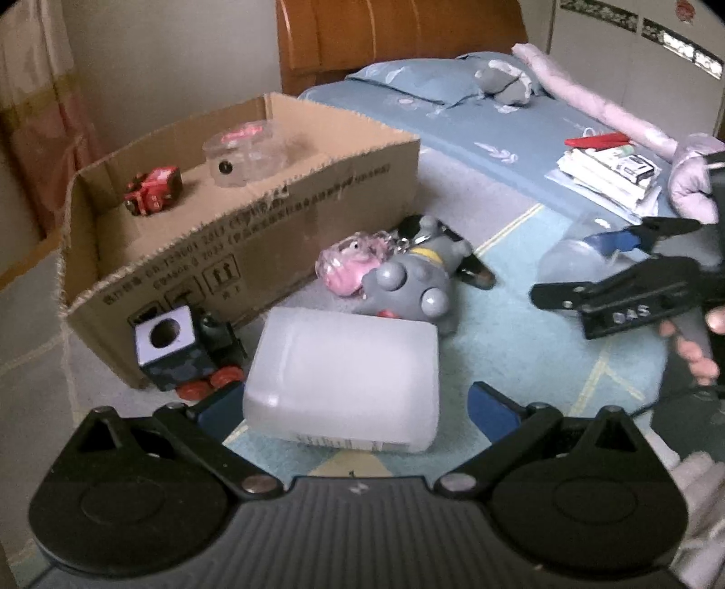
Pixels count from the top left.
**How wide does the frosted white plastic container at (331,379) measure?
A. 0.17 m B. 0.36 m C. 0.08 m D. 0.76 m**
C

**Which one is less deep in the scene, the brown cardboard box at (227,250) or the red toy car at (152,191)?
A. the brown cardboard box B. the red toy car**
A

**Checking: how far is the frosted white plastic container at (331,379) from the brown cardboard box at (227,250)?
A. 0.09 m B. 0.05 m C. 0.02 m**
A

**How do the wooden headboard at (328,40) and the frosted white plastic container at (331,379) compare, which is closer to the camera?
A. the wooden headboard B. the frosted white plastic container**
B

